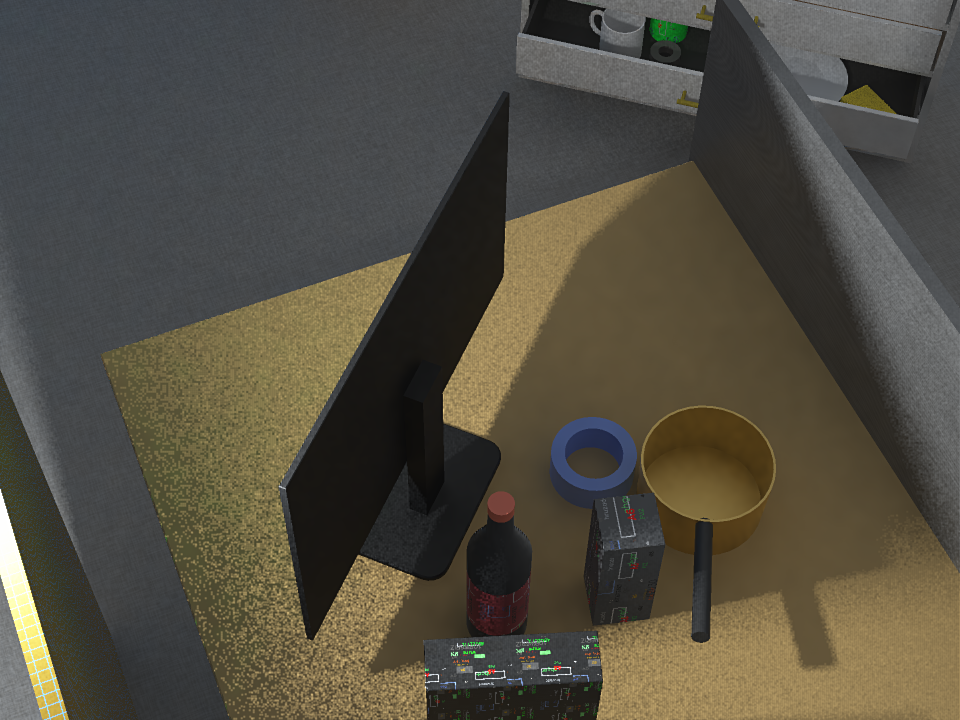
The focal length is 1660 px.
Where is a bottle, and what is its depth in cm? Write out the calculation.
Location: (498, 573)
Edges: (466, 564), (530, 564)
Size in the image = 530 - 466 = 64 px
Actual size ≈ 7.3 cm
Distance from the camera = focal length · actual size / size in the image = 1660 · 7.3 / 64 = 189.3 cm
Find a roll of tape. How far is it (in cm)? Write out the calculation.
Location: (595, 438)
Edges: (550, 463), (635, 463)
Size in the image = 635 - 550 = 85 px
Actual size ≈ 11.0 cm
Distance from the camera = focal length · actual size / size in the image = 1660 · 11.0 / 85 = 214.8 cm
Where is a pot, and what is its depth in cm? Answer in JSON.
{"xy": [708, 484], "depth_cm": 217.7}
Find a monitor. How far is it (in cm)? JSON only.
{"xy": [405, 405], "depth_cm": 193.8}
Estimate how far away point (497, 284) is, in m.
2.19
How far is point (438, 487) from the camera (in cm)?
214.8
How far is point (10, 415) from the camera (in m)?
2.10
